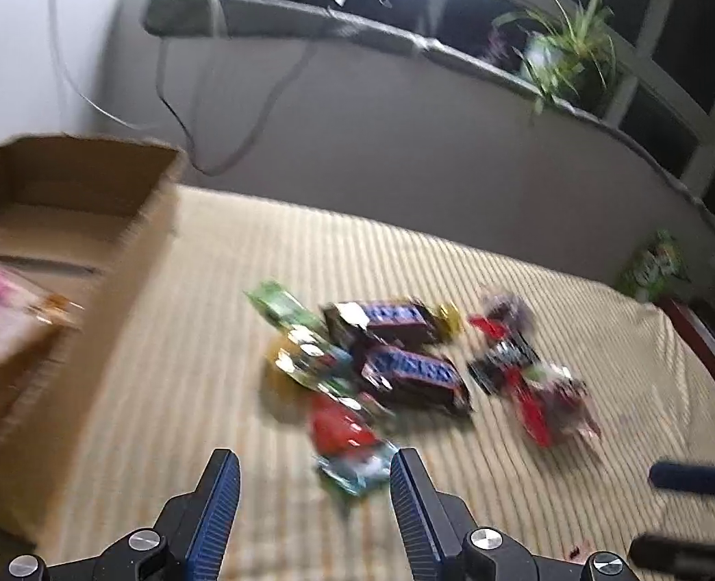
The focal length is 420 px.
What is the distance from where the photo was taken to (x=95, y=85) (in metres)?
0.483

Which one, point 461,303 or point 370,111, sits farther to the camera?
point 370,111

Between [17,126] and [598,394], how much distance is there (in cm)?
60.8

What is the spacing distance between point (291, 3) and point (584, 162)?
0.609 meters

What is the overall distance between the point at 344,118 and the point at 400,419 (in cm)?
54.6

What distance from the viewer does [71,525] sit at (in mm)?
114

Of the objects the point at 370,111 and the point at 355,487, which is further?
the point at 370,111

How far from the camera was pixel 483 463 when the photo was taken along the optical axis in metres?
0.209

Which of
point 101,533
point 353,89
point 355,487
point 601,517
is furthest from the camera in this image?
point 353,89

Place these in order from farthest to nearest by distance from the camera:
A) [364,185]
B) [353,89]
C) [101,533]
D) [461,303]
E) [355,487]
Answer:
[364,185] → [353,89] → [461,303] → [355,487] → [101,533]

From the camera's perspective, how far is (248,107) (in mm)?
601

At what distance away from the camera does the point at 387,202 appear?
2.422 feet

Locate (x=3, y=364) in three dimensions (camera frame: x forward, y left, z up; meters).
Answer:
(0.120, 0.138, -0.024)

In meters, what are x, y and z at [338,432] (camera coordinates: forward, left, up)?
(0.183, 0.008, -0.064)

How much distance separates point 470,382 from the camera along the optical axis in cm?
26.1

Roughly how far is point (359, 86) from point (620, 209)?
640 millimetres

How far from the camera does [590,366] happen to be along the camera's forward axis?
0.328 metres

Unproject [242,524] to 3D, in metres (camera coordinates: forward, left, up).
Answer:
(0.143, 0.044, -0.092)

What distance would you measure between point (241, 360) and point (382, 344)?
3.02 inches

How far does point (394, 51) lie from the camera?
1.911 feet

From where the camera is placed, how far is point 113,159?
26.2 cm

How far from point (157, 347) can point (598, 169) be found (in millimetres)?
869
